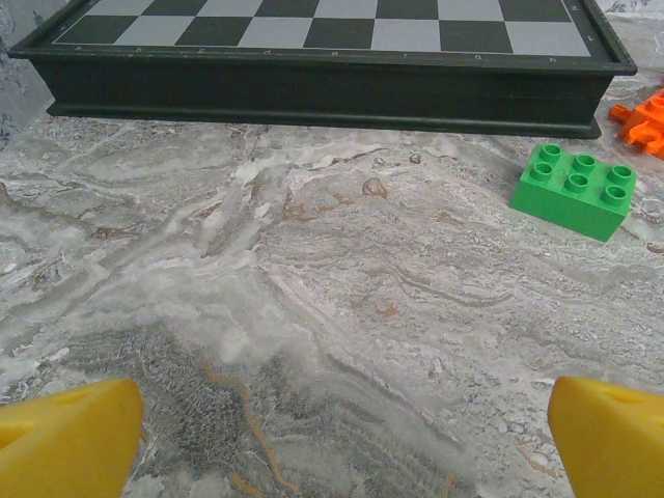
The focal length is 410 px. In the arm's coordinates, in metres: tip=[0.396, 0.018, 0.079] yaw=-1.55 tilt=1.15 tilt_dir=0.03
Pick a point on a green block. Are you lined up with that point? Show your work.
Green block: pixel (577, 192)
Going straight down, the gripper lands at: (346, 466)
Error right in the image ≈ 0.109 m
Error up in the image ≈ 0.109 m
Image right, in the arm's axes = (cos(yaw), sin(yaw)) = (cos(-1.55), sin(-1.55)) = (0.021, -1.000)
Image up, in the arm's axes = (-sin(yaw), cos(yaw)) = (1.000, 0.021)
Move = error right × image right + error up × image up = 0.109 × (0.021, -1.000) + 0.109 × (1.000, 0.021) = (0.111, -0.107) m
Goal = tip + move = (0.396, 0.018) + (0.111, -0.107) = (0.507, -0.089) m
Length of the move = √(0.111² + (-0.107)²) = 0.154 m
Lined up (within 0.02 m)? 0.154 ≥ 0.02, so no
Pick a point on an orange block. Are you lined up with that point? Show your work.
Orange block: pixel (641, 130)
Going straight down, the gripper lands at: (346, 466)
Error right in the image ≈ 0.165 m
Error up in the image ≈ 0.162 m
Image right, in the arm's axes = (cos(yaw), sin(yaw)) = (cos(-1.55), sin(-1.55)) = (0.021, -1.000)
Image up, in the arm's axes = (-sin(yaw), cos(yaw)) = (1.000, 0.021)
Move = error right × image right + error up × image up = 0.165 × (0.021, -1.000) + 0.162 × (1.000, 0.021) = (0.165, -0.162) m
Goal = tip + move = (0.396, 0.018) + (0.165, -0.162) = (0.561, -0.144) m
Length of the move = √(0.165² + (-0.162)²) = 0.231 m
Lined up (within 0.02 m)? 0.231 ≥ 0.02, so no
